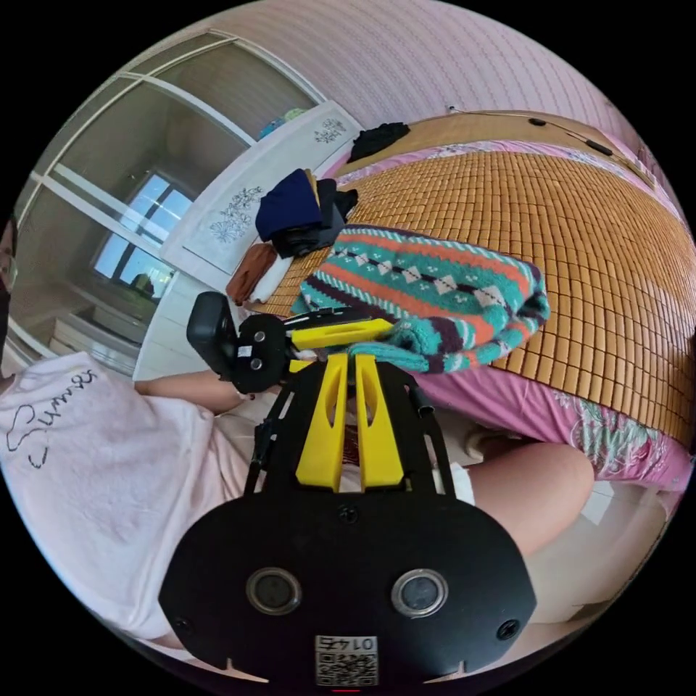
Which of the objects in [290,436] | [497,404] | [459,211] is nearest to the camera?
[290,436]

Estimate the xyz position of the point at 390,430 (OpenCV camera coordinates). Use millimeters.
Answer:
(15, 28, 73)

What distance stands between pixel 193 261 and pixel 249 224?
0.374 m

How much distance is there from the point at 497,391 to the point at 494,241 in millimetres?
303

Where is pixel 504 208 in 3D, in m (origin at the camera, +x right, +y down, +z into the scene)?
(0.367, -0.346, 0.323)

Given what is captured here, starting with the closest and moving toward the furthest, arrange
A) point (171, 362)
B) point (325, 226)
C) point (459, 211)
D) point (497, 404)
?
point (497, 404), point (459, 211), point (325, 226), point (171, 362)

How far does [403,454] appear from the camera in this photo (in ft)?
0.210

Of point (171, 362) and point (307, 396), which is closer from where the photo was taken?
point (307, 396)

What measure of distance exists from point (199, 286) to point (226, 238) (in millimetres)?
312

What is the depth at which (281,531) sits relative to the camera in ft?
0.126

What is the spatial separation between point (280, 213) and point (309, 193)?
127 mm

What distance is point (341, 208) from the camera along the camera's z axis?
62.8 cm

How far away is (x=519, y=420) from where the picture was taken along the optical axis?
233 mm

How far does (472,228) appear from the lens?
1.181 ft

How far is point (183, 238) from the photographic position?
754 mm

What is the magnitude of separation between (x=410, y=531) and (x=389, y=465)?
24mm

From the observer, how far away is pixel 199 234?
79.8 centimetres

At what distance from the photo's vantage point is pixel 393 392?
0.289 ft

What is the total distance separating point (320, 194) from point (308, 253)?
23.4cm

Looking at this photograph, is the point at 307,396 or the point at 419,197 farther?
the point at 419,197

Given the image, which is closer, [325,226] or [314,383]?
[314,383]

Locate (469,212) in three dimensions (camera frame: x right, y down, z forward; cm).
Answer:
(29.4, -35.0, 37.7)

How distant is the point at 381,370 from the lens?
10.1 cm
